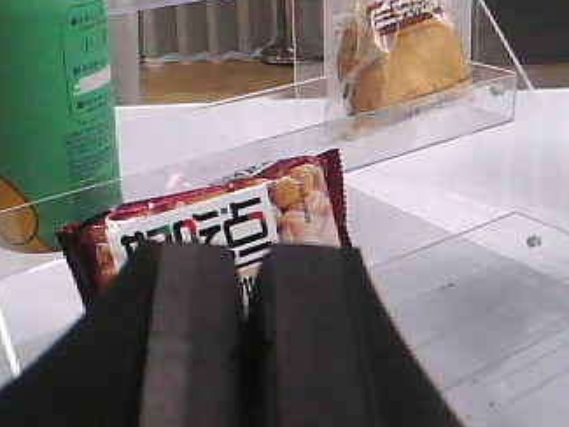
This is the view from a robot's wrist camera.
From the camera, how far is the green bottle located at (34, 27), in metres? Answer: 0.345
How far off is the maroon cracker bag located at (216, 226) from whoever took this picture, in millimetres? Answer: 376
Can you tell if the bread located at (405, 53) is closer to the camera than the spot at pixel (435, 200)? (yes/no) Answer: Yes
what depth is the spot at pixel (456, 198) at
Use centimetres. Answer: 67.4
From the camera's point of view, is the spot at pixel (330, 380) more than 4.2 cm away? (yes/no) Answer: Yes
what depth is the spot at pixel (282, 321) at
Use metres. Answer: 0.096
